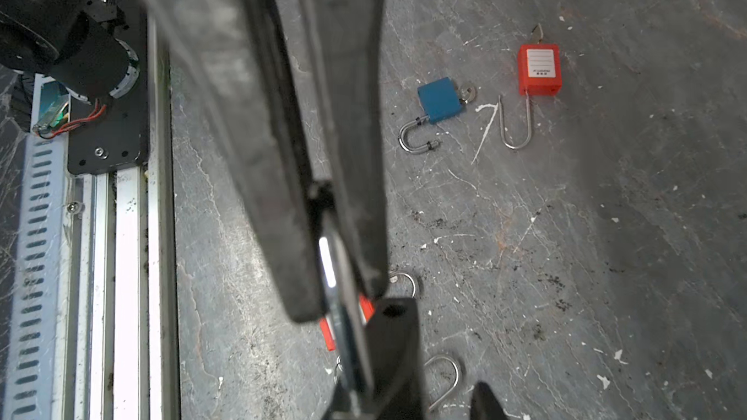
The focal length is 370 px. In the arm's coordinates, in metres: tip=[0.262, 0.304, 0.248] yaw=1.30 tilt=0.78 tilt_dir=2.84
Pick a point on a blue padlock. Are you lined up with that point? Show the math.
Blue padlock: pixel (444, 101)
Going straight down, the gripper lands at: (411, 398)
Offset right in the image ≈ 0.039 m
Offset up in the image ≈ 0.210 m
Image right, in the arm's axes = (cos(yaw), sin(yaw)) = (cos(1.30), sin(1.30)) = (0.267, 0.964)
Image up, in the arm's axes = (-sin(yaw), cos(yaw)) = (-0.964, 0.267)
Move = offset right * image right + offset up * image up = 0.039 * (0.267, 0.964) + 0.210 * (-0.964, 0.267) = (-0.192, 0.094) m
Target = tip + move = (0.262, 0.304) + (-0.192, 0.094) = (0.070, 0.398) m
Distance to move = sqrt((-0.192)^2 + 0.094^2) = 0.214 m
Lined up (within 0.02 m)? 0.214 >= 0.02, so no
